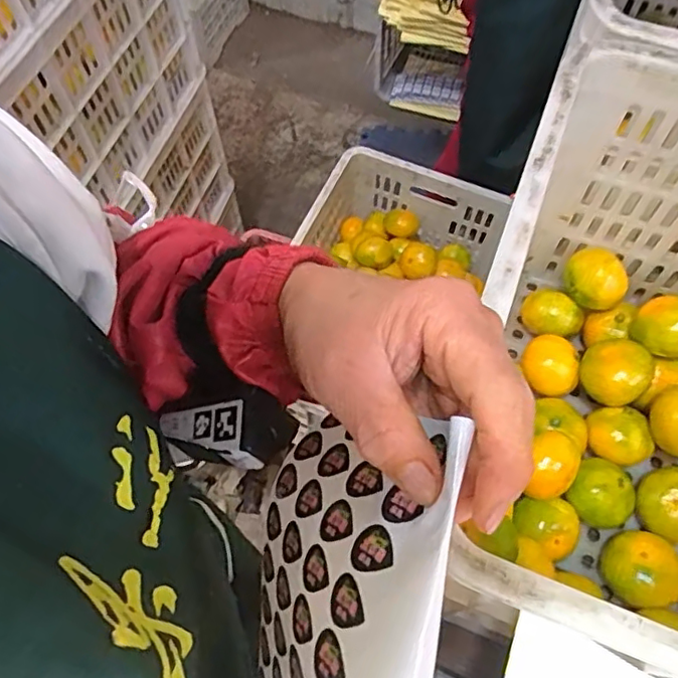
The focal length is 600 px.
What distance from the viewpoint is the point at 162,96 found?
3.382 feet

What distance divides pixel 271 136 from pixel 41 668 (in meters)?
2.01

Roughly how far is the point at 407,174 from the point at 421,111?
3.408 feet

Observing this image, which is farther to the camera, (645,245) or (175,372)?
(645,245)

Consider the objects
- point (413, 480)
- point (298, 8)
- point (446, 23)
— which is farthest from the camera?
point (298, 8)

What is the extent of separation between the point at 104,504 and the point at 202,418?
0.240 ft

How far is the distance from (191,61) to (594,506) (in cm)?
97.8

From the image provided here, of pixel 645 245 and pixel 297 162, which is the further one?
pixel 297 162

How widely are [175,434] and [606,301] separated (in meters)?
0.49

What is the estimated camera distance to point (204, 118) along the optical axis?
1.22 m

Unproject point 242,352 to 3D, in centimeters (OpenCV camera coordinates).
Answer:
(-4.2, 0.6, 26.1)

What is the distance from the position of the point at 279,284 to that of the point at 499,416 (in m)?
0.12

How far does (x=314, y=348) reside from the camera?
0.22 m

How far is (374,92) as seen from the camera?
2078 millimetres

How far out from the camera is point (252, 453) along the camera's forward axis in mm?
256

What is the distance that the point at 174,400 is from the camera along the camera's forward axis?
0.976 feet

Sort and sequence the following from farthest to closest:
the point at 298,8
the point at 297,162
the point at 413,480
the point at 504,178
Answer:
the point at 298,8 > the point at 297,162 > the point at 504,178 > the point at 413,480

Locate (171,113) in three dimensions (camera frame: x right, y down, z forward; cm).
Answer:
(-29.6, -39.9, 105.5)

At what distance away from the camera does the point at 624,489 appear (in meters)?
0.55

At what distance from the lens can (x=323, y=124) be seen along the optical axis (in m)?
2.00

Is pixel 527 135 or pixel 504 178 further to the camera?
pixel 504 178

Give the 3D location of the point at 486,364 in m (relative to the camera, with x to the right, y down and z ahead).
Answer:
(0.046, 0.008, 0.185)

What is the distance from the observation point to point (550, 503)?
0.54 m
